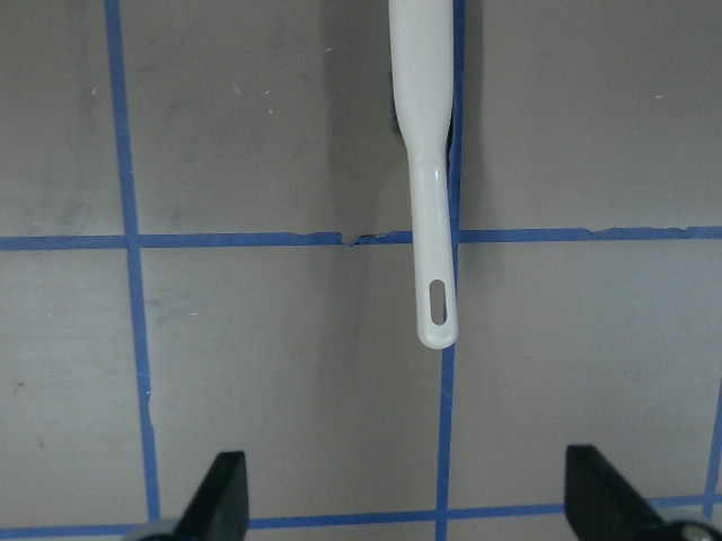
What 3D move, in the hand's own frame, puts the fingertips on the brush handle at 422,23? Round it. Tell me briefly. -> About 2 cm right, 19 cm up and 18 cm forward.
